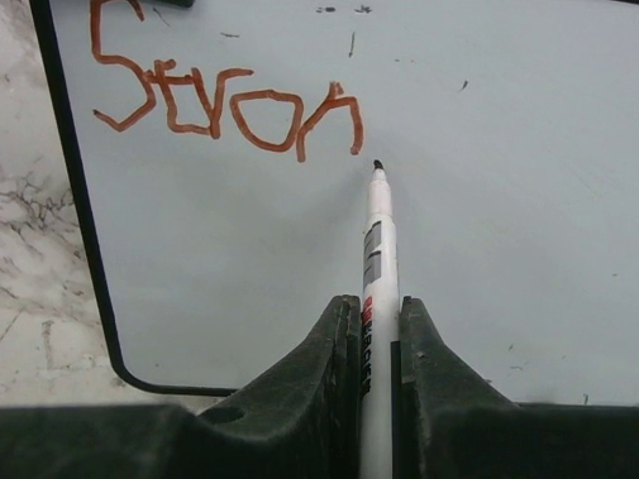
Input: Say which is nearer to the lens: the spot at (276, 412) or the spot at (514, 167).
Output: The spot at (276, 412) is in front.
Input: Tell me which of the spot at (224, 348) and the spot at (276, 30) is more distant from the lens.
Output: The spot at (224, 348) is deeper.
Input: Which is closest to the camera between the spot at (352, 276) and the spot at (371, 19)?
Output: The spot at (371, 19), by the look of it.
Input: Estimate how far from the lens the spot at (306, 416) is.
Output: It's about 7.3 cm away.
